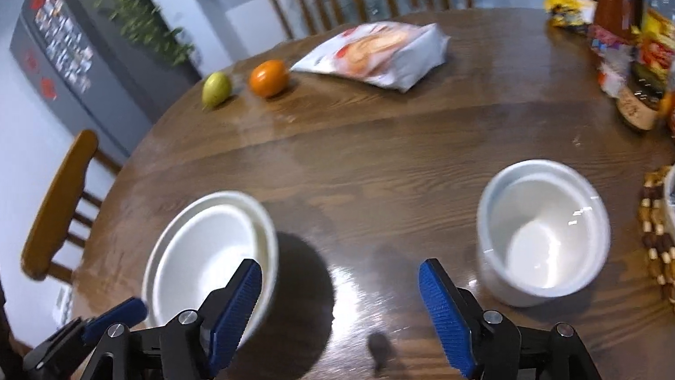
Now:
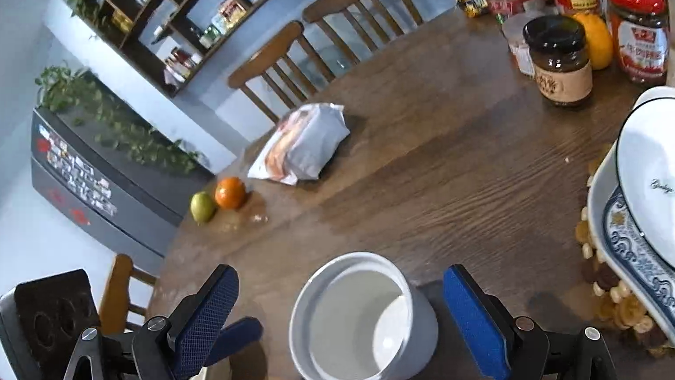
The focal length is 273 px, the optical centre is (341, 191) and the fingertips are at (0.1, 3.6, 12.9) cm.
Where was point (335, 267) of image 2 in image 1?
[521, 168]
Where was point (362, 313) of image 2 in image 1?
[498, 226]
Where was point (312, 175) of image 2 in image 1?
[403, 86]
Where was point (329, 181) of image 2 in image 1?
[418, 99]
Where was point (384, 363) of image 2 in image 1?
[525, 279]
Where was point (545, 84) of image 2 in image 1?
[629, 107]
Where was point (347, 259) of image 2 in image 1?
[536, 164]
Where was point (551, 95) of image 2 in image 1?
[628, 116]
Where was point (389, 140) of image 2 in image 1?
[491, 86]
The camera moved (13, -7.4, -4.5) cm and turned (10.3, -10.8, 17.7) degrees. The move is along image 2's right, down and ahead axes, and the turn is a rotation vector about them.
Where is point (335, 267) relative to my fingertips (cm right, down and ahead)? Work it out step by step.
Match in image 1: (521, 168)
Lens distortion: too large to triangulate
Depth ≈ 16.6 cm
Right of the camera ≈ -0.4 cm
Down from the camera ≈ 4.8 cm
From the fingertips = (right, down, depth) - fingertips = (-0.4, 4.8, 16.6) - (0.1, 3.6, 12.9) = (-0.5, 1.2, 3.7) cm
Between the fingers? no
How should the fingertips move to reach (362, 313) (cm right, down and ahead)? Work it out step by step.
Match in image 1: (498, 226)
Lens distortion: too large to triangulate
Depth ≈ 18.2 cm
Right of the camera ≈ 1.5 cm
Down from the camera ≈ 8.8 cm
From the fingertips = (right, down, depth) - fingertips = (1.5, 8.8, 18.2) - (0.1, 3.6, 12.9) = (1.4, 5.2, 5.3) cm
Between the fingers? no
